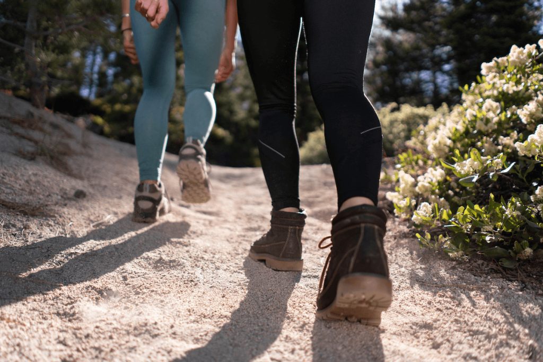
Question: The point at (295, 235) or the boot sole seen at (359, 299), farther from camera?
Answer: The point at (295, 235)

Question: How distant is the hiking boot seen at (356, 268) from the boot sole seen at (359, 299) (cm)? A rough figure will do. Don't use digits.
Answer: Four centimetres

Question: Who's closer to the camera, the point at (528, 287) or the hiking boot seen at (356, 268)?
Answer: The hiking boot seen at (356, 268)

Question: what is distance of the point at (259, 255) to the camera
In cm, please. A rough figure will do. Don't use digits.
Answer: One hundred ten centimetres

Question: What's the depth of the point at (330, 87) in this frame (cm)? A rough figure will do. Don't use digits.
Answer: Ninety-one centimetres

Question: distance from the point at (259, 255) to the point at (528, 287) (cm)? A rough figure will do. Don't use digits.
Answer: Forty-nine centimetres

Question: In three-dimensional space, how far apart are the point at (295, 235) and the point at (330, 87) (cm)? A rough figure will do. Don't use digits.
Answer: Twenty-nine centimetres

